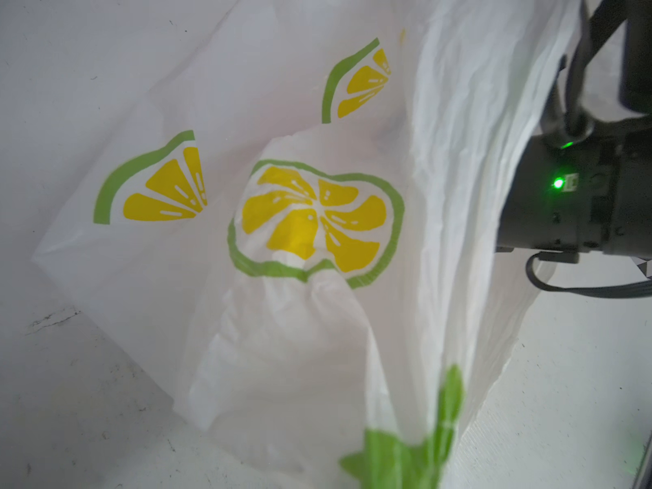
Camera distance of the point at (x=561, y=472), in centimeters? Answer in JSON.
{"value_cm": 22.0}
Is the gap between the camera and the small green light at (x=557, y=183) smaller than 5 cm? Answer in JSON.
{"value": false}
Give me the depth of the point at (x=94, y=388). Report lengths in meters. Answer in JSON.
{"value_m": 0.192}
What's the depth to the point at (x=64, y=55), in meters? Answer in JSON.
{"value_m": 0.290}
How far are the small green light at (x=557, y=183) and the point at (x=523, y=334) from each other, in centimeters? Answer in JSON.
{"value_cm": 23.9}
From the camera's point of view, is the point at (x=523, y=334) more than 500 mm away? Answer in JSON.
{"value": false}
